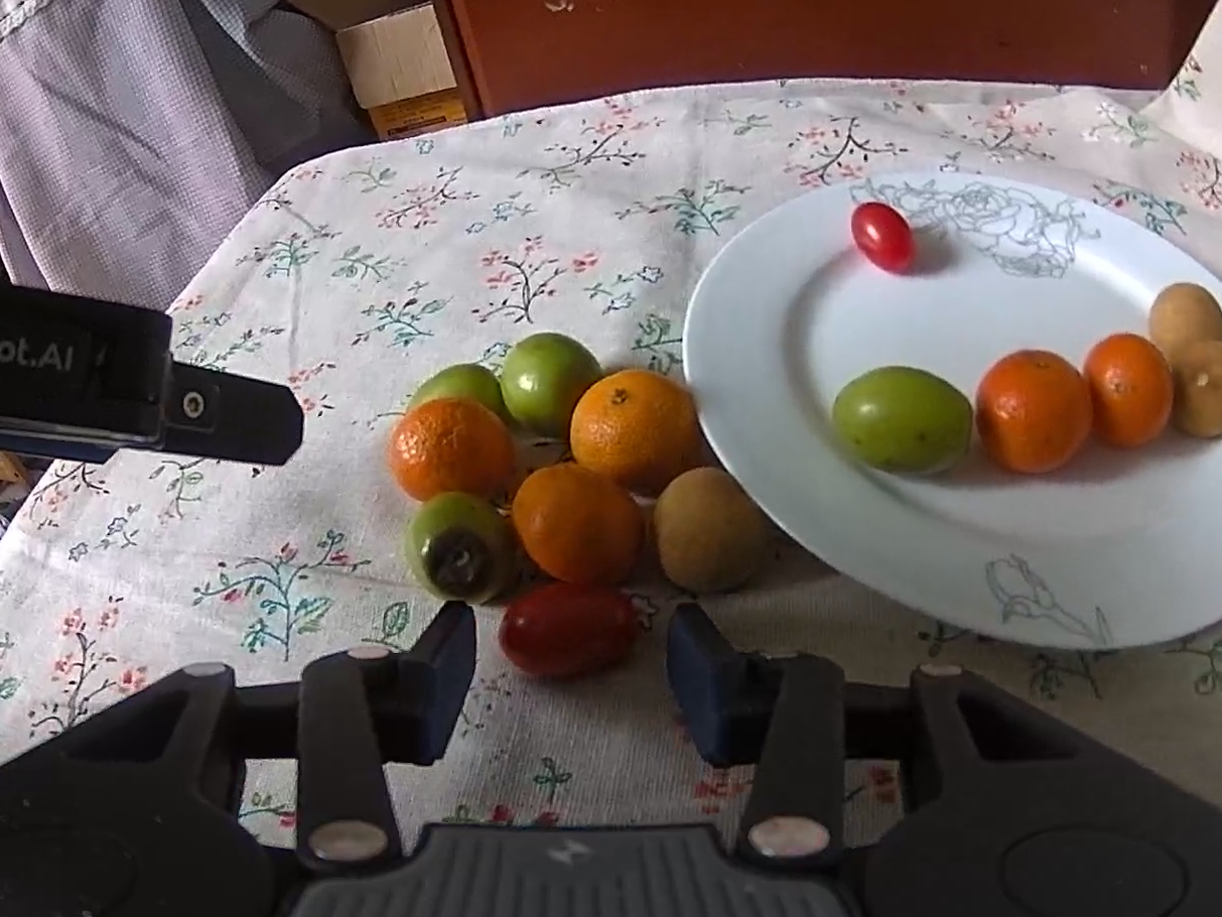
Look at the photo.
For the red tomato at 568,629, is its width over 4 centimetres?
no
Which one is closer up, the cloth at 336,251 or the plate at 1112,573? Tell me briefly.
The plate.
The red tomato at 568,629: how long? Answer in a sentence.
I'd say 3.2 centimetres.
